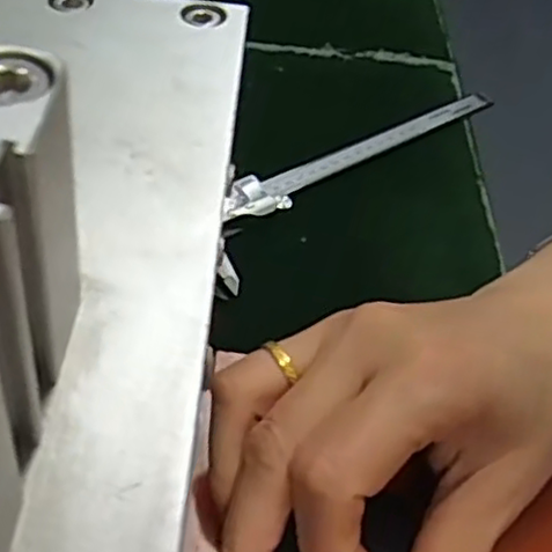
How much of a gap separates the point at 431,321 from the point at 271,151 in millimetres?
375

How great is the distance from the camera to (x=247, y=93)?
22.41 inches

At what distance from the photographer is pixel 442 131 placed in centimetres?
55.2

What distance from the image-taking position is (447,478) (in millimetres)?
229

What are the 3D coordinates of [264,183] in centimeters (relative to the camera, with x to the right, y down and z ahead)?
(-0.8, -5.8, 49.0)

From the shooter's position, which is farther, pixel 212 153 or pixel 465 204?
pixel 465 204

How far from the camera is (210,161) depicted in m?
0.138

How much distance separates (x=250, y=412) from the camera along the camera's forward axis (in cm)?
22.3

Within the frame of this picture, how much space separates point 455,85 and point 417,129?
7.5 centimetres

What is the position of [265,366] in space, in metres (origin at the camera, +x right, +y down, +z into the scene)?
(-0.004, 0.025, 0.228)

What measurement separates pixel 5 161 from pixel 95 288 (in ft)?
0.148

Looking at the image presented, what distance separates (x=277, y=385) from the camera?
0.742 feet

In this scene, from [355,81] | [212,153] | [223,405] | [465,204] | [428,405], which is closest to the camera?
[212,153]

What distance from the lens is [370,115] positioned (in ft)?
1.948

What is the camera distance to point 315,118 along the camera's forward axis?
583mm

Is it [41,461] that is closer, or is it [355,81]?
[41,461]

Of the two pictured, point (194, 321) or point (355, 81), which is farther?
point (355, 81)

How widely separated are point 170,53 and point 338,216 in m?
0.338

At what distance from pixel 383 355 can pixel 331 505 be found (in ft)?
0.137

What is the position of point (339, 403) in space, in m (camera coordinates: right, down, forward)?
(0.016, 0.033, 0.211)

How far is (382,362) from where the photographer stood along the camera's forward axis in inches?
8.34

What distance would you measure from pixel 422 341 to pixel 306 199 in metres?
0.287

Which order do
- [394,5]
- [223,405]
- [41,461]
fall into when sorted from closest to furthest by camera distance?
[41,461] < [223,405] < [394,5]
